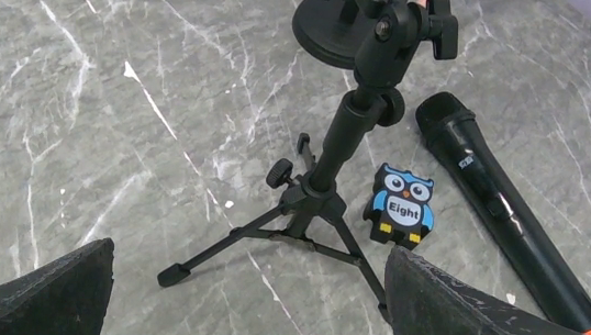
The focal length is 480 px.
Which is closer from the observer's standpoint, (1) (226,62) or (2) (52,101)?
(2) (52,101)

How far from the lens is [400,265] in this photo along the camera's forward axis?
13.2 cm

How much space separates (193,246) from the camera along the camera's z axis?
13.91 inches

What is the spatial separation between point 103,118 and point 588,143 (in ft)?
1.632

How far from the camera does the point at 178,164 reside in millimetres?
391

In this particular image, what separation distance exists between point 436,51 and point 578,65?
500 mm

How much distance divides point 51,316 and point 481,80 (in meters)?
0.533

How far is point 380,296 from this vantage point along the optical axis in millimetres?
361

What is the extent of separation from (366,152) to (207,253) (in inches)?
7.41

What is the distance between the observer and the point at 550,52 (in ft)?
2.014

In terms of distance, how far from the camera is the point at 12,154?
359mm

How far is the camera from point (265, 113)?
1.457ft

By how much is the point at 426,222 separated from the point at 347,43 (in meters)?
0.212

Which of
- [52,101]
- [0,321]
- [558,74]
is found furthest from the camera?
[558,74]

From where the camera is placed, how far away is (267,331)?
0.330 m

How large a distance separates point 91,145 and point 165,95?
8.3 cm

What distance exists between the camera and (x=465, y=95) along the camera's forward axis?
52.8 cm

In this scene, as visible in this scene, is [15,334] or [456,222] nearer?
[15,334]

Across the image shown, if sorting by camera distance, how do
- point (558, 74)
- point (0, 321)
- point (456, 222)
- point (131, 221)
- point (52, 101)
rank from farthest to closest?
point (558, 74), point (456, 222), point (52, 101), point (131, 221), point (0, 321)

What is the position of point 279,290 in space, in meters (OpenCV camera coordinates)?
(-0.012, 0.092, 0.350)

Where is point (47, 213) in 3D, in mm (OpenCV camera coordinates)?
(-184, 34, 339)

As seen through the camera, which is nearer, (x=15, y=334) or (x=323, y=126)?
(x=15, y=334)

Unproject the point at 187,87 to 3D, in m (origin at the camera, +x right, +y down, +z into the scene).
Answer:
(-0.101, -0.074, 0.440)
